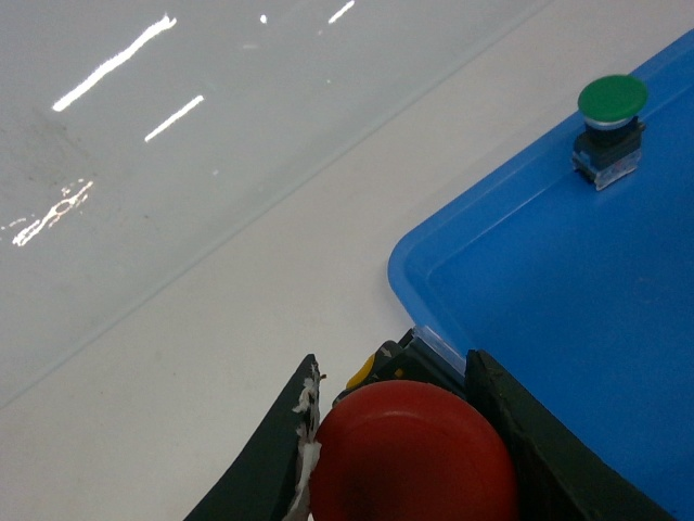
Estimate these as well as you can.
Camera-wise, pixel (x=81, y=331) or the red cap at (x=407, y=455), which is closer?
The red cap at (x=407, y=455) is nearer the lens.
Camera-wise, pixel (x=20, y=429) or pixel (x=21, y=132), which is closer?
Pixel (x=21, y=132) is nearer the lens.
Camera-wise, pixel (x=532, y=376) or pixel (x=358, y=234), which is closer?
Pixel (x=532, y=376) is nearer the lens.
Please report the distance between the lens and pixel (x=196, y=347).
Roughly 43cm.
What's the camera's distance to pixel (x=223, y=319)?
The camera is 43cm from pixel (x=223, y=319).
